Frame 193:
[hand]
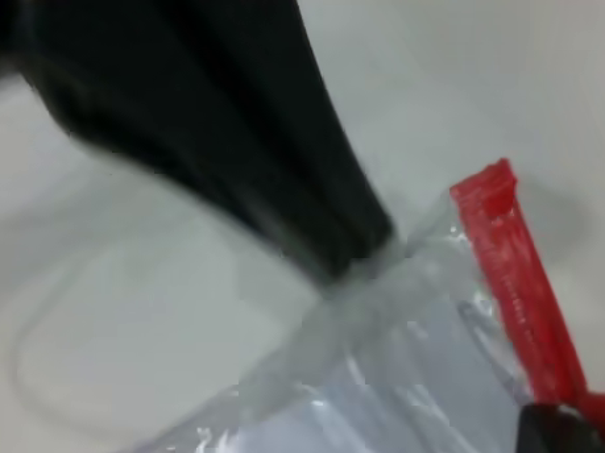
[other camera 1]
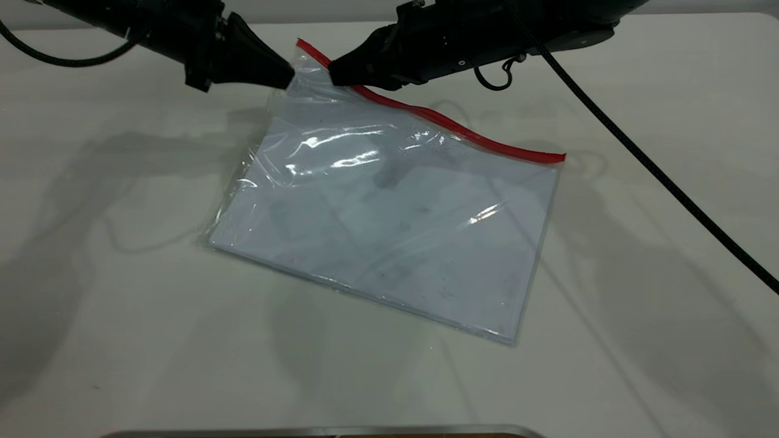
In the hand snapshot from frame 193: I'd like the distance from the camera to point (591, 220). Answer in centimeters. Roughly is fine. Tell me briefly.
Point (591, 220) has a depth from the camera of 24 cm.

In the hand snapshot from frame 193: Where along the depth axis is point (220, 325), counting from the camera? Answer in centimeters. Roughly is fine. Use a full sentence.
The estimated depth of point (220, 325) from the camera is 27 cm.

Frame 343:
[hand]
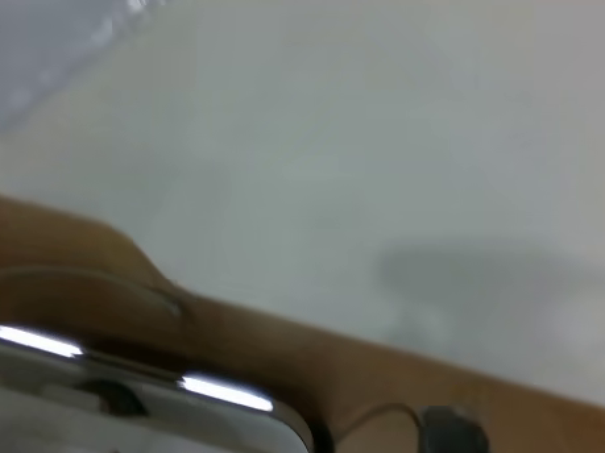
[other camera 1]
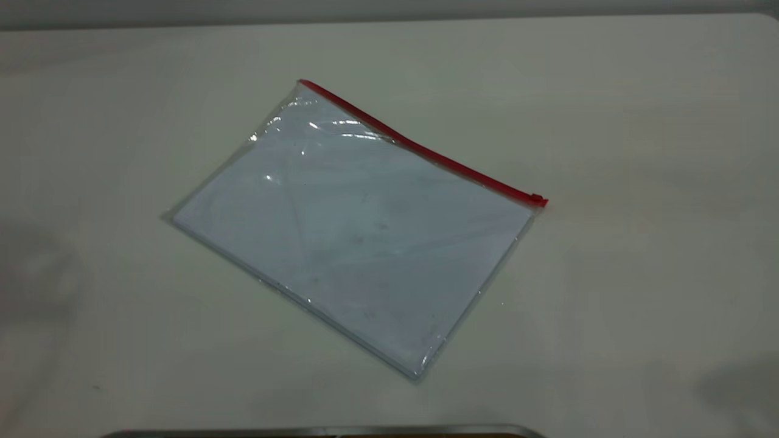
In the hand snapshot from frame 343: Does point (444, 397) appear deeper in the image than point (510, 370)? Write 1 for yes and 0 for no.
1

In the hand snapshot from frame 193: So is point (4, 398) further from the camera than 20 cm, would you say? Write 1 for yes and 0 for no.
1

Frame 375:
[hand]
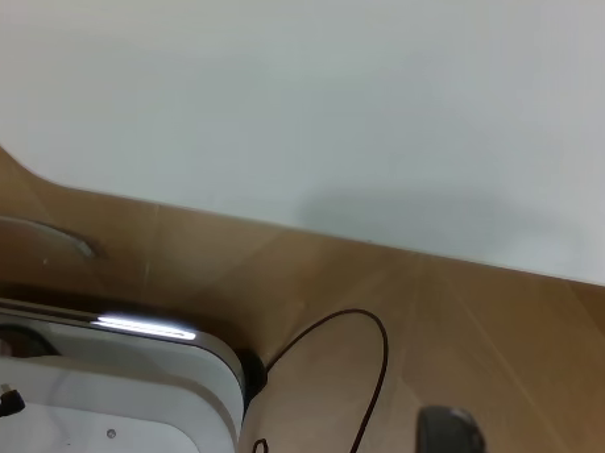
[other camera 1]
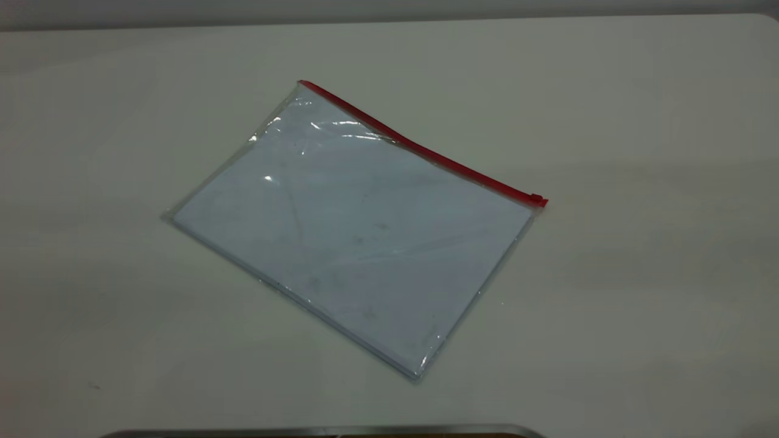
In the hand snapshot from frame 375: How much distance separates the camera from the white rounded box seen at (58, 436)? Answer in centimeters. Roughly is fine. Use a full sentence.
The white rounded box seen at (58, 436) lies at roughly 79 cm from the camera.

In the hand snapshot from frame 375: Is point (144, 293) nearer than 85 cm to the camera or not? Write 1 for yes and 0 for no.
0

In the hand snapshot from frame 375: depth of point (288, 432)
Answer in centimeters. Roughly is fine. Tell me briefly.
The depth of point (288, 432) is 134 cm.

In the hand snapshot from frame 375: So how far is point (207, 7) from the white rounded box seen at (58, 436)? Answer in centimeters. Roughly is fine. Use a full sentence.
In the real scene, point (207, 7) and the white rounded box seen at (58, 436) are separated by 55 cm, point to point.

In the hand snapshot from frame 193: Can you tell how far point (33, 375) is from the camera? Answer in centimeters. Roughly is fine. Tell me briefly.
Point (33, 375) lies at roughly 29 cm from the camera.

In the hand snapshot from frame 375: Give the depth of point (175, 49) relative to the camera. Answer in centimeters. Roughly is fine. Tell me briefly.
The distance from the camera to point (175, 49) is 39 cm.

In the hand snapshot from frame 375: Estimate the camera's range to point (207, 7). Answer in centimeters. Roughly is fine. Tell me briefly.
Point (207, 7) sits 39 cm from the camera.

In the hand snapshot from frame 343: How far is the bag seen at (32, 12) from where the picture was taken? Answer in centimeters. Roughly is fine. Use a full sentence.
The bag seen at (32, 12) lies at roughly 47 cm from the camera.

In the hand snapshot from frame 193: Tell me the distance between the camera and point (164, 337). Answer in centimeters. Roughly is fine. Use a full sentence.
From where the picture was taken, point (164, 337) is about 28 cm away.

